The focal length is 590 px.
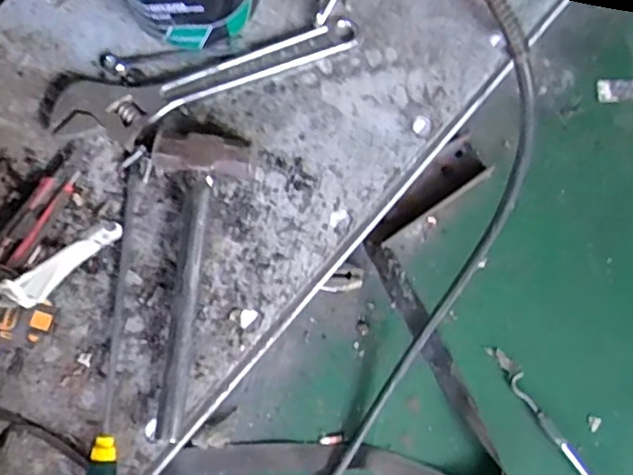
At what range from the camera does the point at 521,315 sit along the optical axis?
1.18 metres

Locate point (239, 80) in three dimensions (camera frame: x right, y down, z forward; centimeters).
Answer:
(-9.0, -18.3, 70.5)

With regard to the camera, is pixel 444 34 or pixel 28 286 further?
pixel 444 34

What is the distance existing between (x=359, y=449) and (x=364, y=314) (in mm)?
260

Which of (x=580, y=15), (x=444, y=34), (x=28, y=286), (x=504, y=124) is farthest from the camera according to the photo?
(x=580, y=15)

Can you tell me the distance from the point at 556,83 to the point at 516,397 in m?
0.73

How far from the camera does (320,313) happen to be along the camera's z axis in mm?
1192

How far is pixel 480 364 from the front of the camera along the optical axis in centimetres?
118.3

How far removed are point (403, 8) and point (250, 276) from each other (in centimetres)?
38.0

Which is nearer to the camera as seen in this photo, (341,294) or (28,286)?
(28,286)

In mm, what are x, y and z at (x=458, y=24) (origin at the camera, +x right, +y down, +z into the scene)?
(177, -264, 738)

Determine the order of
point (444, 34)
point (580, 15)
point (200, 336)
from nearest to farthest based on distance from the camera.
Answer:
point (200, 336), point (444, 34), point (580, 15)

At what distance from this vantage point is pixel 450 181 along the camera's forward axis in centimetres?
123.8

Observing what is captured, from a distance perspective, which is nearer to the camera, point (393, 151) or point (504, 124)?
point (393, 151)

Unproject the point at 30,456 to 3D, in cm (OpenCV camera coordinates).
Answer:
(-28.9, 22.2, 60.8)

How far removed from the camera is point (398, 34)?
73.0cm

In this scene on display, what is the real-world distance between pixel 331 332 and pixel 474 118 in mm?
546

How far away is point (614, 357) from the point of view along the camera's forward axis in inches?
50.83

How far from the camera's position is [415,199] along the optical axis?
4.015 ft

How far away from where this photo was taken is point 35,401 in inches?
24.48

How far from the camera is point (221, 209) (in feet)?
2.20

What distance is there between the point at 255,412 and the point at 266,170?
0.62 metres

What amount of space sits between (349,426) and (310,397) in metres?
0.09
